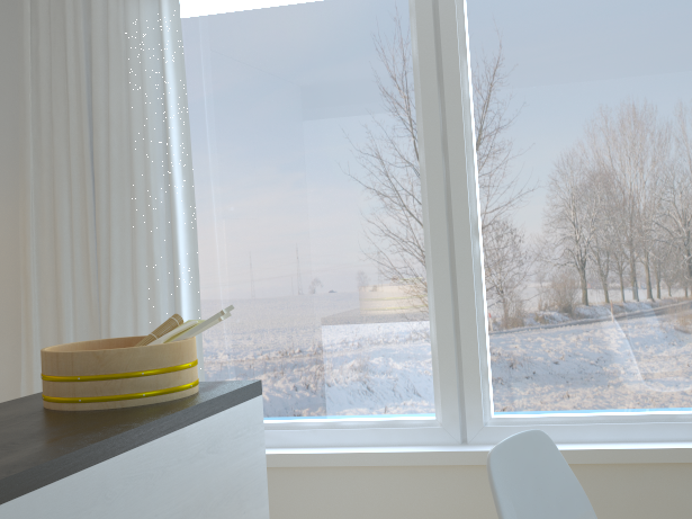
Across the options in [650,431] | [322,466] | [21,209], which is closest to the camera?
[650,431]

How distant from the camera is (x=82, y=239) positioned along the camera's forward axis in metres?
3.97

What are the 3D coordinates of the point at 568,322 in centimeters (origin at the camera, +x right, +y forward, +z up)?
(80, 357, -23)

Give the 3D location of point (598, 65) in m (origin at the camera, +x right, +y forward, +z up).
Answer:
(0.91, 3.51, 0.70)

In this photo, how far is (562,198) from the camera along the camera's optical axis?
356 cm

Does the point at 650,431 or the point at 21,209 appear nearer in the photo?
the point at 650,431

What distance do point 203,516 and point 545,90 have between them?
6.58 feet

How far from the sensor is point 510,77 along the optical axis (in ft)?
11.8

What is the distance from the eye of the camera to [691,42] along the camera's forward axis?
341 centimetres

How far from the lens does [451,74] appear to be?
3.64m

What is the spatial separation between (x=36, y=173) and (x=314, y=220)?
1139 mm

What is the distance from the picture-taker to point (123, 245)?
12.7 feet

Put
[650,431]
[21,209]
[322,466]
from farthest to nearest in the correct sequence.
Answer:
1. [21,209]
2. [322,466]
3. [650,431]

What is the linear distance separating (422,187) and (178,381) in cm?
152

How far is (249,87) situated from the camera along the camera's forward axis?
392 centimetres

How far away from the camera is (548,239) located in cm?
358

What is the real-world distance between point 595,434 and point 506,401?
337 millimetres

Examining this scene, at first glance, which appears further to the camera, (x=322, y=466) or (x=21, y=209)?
(x=21, y=209)

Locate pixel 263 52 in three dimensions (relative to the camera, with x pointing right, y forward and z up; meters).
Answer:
(-0.32, 3.89, 0.81)

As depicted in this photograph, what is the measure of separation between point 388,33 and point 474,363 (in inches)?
50.3

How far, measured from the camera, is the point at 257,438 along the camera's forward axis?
2674 millimetres

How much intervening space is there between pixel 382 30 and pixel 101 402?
1.95m

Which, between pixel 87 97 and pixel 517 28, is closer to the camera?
pixel 517 28
